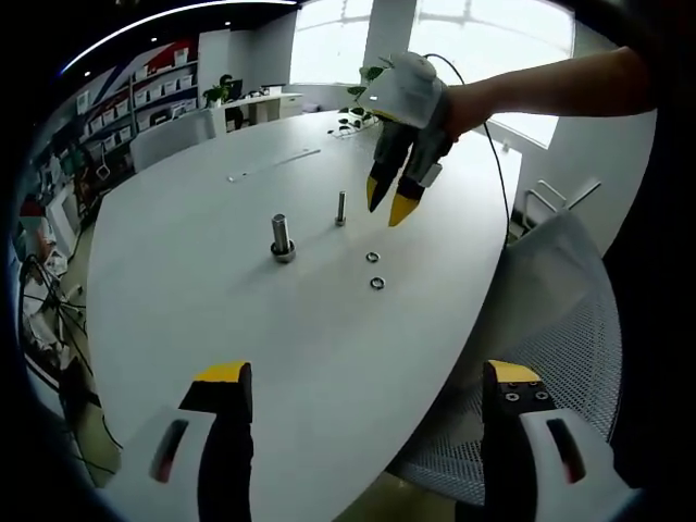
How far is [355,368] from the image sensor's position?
0.713 feet

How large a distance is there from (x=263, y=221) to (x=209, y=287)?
6.05 inches

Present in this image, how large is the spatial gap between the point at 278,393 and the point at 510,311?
31.5 centimetres

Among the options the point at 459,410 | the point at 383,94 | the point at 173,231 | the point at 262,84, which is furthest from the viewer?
the point at 262,84

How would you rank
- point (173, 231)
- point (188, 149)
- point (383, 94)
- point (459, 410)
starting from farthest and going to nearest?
point (188, 149)
point (173, 231)
point (459, 410)
point (383, 94)

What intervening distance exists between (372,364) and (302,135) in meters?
0.851

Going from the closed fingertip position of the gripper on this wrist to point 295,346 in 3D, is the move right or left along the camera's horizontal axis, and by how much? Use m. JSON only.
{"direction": "left", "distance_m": 0.073}

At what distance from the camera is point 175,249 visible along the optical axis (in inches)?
11.73

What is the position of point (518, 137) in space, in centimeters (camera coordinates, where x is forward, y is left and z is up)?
(162.0, -155.8, 127.9)

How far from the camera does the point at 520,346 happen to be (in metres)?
0.216

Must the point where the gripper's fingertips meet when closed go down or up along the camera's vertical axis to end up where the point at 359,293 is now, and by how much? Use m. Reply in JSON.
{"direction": "up", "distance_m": 0.026}

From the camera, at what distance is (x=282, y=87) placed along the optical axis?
3.187 metres

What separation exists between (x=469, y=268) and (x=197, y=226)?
18.93 inches

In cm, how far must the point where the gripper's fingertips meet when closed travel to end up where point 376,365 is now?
11.5

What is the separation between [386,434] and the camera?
17.2cm

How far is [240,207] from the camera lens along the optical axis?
0.392 meters

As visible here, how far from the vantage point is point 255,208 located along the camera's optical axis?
0.391 metres

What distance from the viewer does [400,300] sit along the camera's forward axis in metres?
0.283

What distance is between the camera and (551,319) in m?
0.203

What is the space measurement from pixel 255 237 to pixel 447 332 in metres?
0.310

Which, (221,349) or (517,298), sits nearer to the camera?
(221,349)

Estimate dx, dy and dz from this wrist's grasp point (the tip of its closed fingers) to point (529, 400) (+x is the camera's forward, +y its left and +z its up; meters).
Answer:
(-0.054, -0.063, 0.005)

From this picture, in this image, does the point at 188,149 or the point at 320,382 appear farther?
the point at 188,149

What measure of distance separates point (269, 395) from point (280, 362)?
0.037m

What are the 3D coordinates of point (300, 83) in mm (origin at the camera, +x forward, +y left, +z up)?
(3047, 1074, 3275)

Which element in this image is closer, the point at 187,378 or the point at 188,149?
the point at 187,378

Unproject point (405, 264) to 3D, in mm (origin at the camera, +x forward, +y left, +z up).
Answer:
(328, -64, 3)
